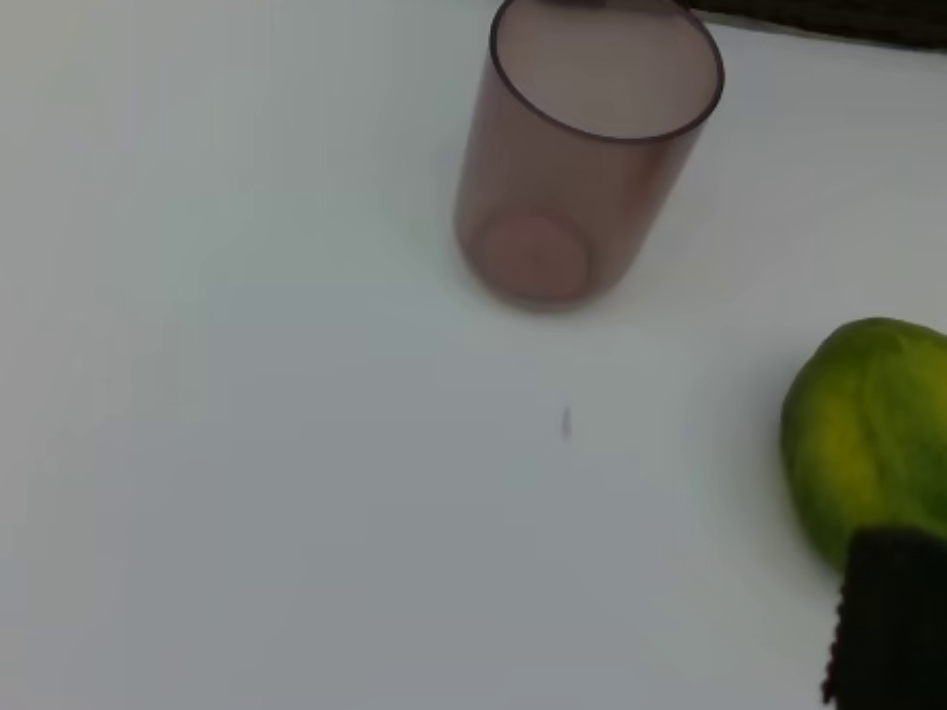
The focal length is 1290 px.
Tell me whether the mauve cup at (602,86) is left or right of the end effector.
Right.
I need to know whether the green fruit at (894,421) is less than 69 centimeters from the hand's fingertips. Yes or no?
Yes.
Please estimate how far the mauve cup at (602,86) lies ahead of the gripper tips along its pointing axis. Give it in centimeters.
29.2 centimeters.
